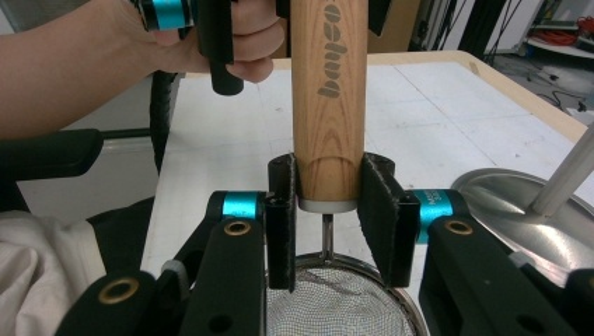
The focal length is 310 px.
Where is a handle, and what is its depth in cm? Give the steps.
Location: (328, 24)
Opposite edges: (293, 106), (363, 106)
Span in the image = 363 - 293 = 70 px
Physical span ≈ 2.0 cm
Distance = focal length · physical span / span in the image = 310 · 2.0 / 70 = 8.9 cm
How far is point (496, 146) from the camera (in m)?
0.38
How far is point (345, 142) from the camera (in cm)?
8.4
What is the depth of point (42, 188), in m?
1.21
